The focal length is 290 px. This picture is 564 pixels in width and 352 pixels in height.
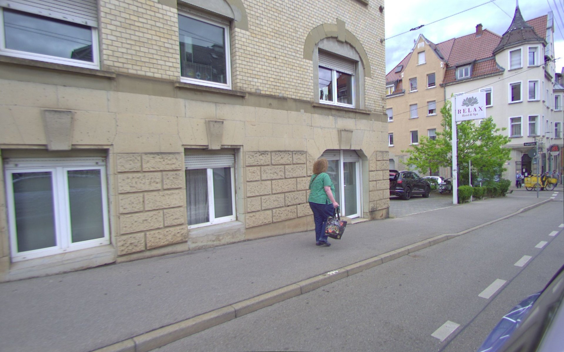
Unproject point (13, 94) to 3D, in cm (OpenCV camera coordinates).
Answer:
(-337, -96, 371)

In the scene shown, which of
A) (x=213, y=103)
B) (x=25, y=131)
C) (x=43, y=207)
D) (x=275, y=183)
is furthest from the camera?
(x=275, y=183)

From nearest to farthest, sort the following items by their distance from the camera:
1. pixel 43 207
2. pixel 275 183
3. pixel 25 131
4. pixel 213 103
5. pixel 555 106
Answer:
pixel 25 131
pixel 43 207
pixel 213 103
pixel 275 183
pixel 555 106

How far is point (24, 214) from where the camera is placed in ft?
13.4

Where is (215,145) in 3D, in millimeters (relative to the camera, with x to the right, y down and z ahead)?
(-1194, -497, 5538)

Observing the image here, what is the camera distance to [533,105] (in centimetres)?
2778

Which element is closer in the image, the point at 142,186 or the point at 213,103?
the point at 142,186

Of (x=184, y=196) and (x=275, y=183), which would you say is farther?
(x=275, y=183)

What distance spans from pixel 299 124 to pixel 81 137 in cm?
444

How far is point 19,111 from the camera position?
12.3 ft

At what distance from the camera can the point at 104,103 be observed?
439cm

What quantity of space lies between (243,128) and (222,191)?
139 centimetres

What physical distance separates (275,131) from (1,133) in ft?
14.8

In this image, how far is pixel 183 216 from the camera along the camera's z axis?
513 centimetres

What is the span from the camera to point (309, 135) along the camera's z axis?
7.28 meters

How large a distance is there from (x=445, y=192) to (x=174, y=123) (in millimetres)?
21395

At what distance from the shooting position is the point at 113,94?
447cm

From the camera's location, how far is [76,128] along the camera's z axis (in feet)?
13.7

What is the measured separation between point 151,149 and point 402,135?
3779 cm

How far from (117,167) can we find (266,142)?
9.80 ft

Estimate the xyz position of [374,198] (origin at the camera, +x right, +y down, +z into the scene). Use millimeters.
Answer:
(3039, 782, 9180)

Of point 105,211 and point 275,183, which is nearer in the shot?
point 105,211

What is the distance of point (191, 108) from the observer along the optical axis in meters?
5.24
